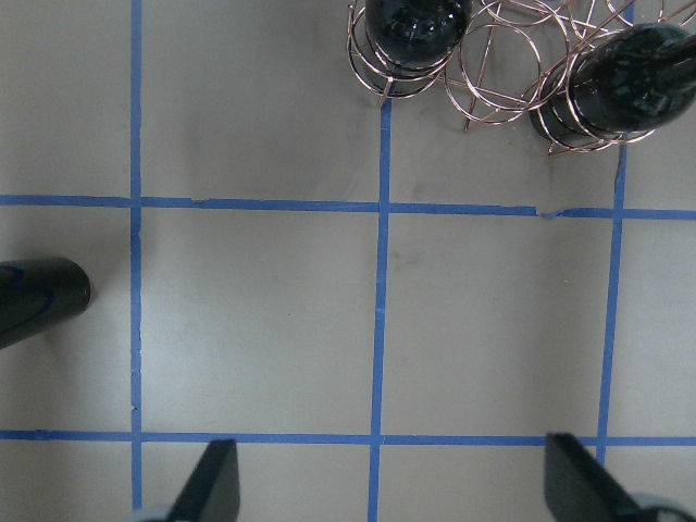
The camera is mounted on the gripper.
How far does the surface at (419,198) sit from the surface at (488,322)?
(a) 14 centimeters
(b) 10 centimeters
a

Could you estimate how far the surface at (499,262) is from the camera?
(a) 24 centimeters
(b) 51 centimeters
b

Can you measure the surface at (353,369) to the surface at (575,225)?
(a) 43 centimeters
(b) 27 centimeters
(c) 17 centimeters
b

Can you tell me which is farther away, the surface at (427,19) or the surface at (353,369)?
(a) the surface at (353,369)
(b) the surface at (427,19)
a

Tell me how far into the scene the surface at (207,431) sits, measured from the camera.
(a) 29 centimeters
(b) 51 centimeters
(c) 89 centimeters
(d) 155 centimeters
b

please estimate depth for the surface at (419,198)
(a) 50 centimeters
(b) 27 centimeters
a

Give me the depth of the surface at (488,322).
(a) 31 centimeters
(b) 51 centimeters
b

